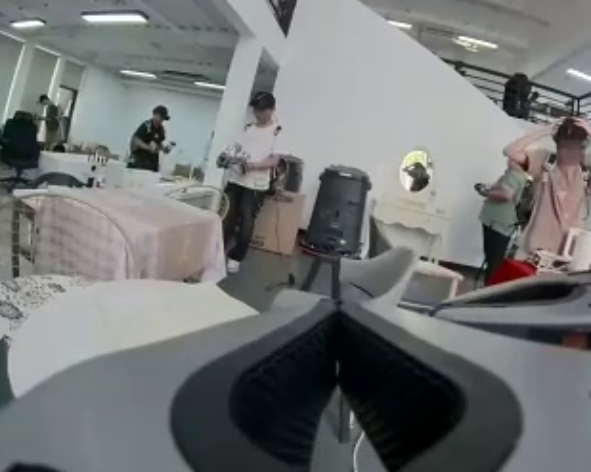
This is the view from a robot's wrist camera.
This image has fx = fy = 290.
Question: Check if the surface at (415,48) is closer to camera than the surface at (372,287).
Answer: No.

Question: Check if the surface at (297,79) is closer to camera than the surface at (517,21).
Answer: Yes.

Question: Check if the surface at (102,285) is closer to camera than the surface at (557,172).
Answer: Yes.

